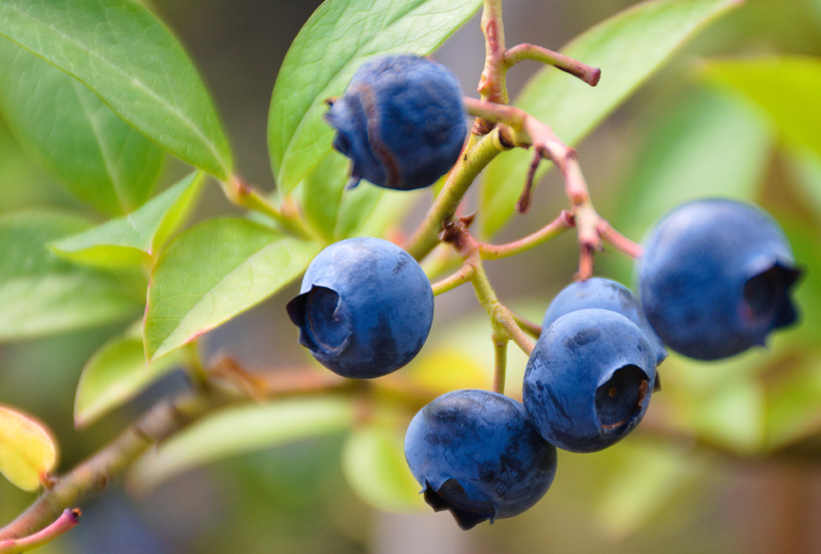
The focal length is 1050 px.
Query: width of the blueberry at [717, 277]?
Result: The breadth of the blueberry at [717, 277] is about 15 millimetres.
